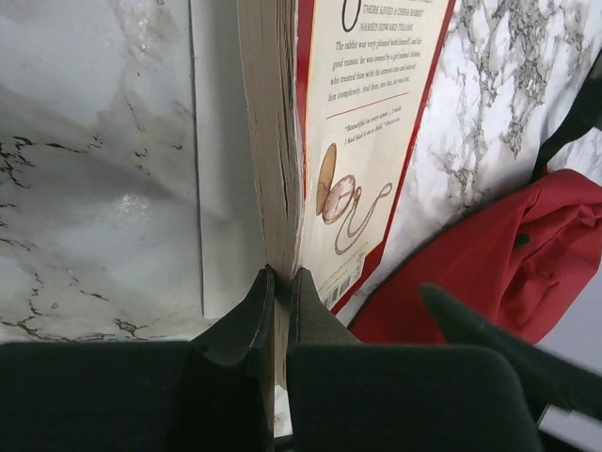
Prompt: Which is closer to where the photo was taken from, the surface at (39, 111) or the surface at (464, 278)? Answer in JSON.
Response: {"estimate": "surface at (39, 111)"}

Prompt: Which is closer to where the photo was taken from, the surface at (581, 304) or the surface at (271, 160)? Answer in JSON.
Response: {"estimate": "surface at (271, 160)"}

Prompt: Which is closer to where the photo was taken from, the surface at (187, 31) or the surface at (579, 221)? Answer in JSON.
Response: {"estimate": "surface at (187, 31)"}

